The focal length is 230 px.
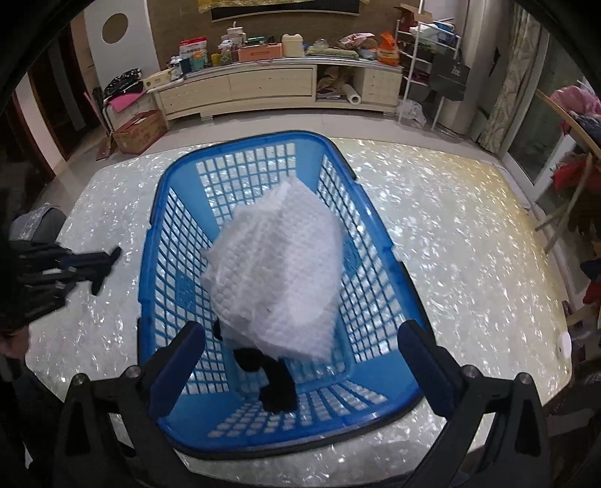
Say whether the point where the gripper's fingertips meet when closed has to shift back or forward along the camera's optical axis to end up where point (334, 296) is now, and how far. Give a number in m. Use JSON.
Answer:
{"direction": "forward", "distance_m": 0.041}

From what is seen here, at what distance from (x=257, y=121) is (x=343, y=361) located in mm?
1539

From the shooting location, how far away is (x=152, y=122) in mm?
1193

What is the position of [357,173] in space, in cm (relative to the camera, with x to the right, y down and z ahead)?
(9.9, -15.0, 39.1)

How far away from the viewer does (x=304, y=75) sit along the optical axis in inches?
45.37

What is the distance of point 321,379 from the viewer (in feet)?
0.714

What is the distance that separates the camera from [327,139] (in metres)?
0.215

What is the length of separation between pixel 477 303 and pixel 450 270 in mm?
67

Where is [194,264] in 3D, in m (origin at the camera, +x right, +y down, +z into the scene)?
(-0.111, 0.008, 0.220)

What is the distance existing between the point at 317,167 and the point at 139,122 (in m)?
1.706

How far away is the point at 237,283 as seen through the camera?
0.501 feet

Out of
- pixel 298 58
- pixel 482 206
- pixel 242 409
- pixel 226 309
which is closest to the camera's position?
pixel 226 309

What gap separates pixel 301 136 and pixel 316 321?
185 millimetres

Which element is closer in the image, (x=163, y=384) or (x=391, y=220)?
(x=163, y=384)

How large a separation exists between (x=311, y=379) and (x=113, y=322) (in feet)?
0.984

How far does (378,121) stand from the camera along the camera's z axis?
1.359 metres

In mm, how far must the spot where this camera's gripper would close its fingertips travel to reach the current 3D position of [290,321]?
23

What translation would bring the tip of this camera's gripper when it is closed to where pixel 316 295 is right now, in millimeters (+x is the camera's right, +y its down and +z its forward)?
(9, -9, 35)

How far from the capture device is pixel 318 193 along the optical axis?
256 mm

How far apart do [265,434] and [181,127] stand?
6.192ft

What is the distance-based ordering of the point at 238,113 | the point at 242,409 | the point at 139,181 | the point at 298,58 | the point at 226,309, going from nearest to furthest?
the point at 226,309
the point at 242,409
the point at 139,181
the point at 298,58
the point at 238,113

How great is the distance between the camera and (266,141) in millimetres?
224

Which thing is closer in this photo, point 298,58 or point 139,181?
point 139,181

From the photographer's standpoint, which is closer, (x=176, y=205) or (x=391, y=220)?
(x=176, y=205)

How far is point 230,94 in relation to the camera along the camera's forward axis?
1225 mm

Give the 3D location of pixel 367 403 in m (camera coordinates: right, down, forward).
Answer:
(0.040, 0.089, 0.115)

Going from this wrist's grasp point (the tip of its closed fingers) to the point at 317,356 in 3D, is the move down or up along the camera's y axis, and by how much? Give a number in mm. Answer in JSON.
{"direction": "down", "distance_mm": 34}
